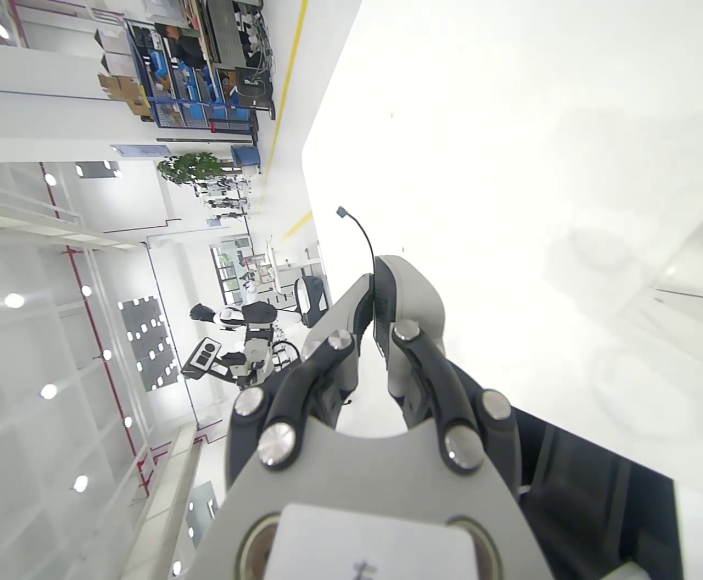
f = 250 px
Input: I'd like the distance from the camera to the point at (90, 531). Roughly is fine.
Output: ~4.0 m
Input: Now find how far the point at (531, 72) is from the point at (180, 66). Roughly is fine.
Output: ~5.5 m
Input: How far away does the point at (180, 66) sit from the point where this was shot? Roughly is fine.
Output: ~3.7 m
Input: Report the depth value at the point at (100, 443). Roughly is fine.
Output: ~4.7 m
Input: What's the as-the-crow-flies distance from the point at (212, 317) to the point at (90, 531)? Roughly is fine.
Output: ~4.9 m
